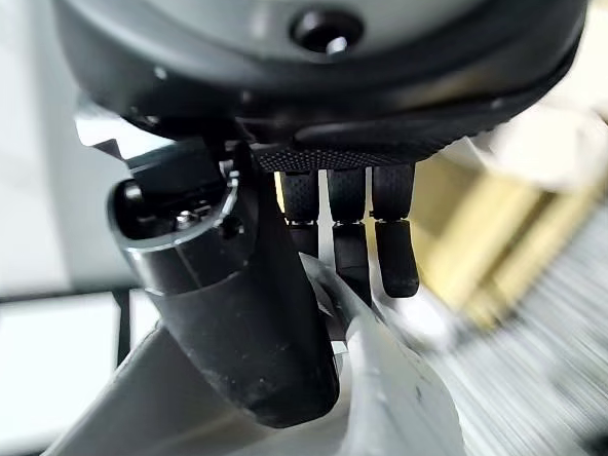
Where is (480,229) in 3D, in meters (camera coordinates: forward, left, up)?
(0.491, -0.280, -0.003)

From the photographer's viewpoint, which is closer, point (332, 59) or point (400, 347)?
point (332, 59)

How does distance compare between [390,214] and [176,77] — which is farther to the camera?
[390,214]

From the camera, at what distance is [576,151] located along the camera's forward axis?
1.133 feet

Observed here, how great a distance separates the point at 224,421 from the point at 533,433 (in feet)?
2.59

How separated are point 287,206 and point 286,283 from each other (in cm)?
8.0

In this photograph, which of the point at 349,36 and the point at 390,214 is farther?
the point at 390,214

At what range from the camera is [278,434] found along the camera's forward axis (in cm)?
8.6

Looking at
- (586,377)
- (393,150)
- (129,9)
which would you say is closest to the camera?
(129,9)

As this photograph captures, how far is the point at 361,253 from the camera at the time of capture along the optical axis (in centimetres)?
14.4

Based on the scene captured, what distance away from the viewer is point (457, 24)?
0.150 ft

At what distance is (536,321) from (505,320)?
6.7 cm

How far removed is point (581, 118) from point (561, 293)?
403 mm

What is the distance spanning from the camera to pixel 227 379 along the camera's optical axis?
7.2cm

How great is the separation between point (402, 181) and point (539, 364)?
2.334 ft

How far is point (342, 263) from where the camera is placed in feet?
0.47

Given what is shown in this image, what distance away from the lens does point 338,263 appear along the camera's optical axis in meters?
0.14

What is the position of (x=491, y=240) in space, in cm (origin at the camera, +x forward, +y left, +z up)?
(47.3, -28.8, -2.0)

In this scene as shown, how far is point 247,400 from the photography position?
0.08 meters

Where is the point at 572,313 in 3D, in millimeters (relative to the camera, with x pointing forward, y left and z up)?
(575, -511, -164)

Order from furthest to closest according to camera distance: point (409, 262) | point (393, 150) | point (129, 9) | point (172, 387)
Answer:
point (409, 262)
point (172, 387)
point (393, 150)
point (129, 9)

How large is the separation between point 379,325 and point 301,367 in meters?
0.02

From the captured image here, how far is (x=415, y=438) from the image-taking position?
58 mm
